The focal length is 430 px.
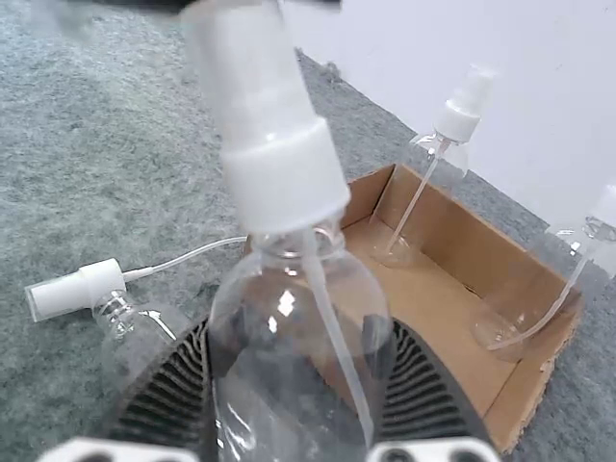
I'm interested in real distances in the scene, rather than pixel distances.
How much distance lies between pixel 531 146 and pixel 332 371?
0.527 meters

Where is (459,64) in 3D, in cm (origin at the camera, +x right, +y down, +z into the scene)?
(18.2, -21.3, 55.5)

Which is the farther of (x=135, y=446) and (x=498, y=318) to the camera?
(x=498, y=318)

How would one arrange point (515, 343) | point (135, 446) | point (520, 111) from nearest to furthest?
point (135, 446)
point (515, 343)
point (520, 111)

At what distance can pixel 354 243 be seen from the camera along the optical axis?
16.73 inches

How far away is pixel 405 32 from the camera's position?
58.6cm

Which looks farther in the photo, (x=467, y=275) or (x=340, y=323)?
(x=467, y=275)

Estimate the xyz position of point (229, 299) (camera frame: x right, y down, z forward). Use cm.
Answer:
(-2.0, 1.6, 10.0)

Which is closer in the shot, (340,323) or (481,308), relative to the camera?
(340,323)

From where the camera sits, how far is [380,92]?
2.135 feet

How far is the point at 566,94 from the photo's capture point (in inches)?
19.16

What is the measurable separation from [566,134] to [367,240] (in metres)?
0.276

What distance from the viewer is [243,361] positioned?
0.097 meters

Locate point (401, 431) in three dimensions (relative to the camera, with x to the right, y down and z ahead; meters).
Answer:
(0.017, 0.040, 0.087)

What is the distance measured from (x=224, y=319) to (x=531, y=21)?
20.71 inches

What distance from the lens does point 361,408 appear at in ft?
0.324

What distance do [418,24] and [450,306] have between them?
0.382 metres

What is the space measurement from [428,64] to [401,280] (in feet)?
1.085

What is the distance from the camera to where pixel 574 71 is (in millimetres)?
473

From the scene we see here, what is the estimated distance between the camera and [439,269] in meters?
0.422

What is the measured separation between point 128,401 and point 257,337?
0.028m

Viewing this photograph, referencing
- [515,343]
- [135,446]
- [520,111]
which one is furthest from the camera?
[520,111]

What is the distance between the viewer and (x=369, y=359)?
0.097m
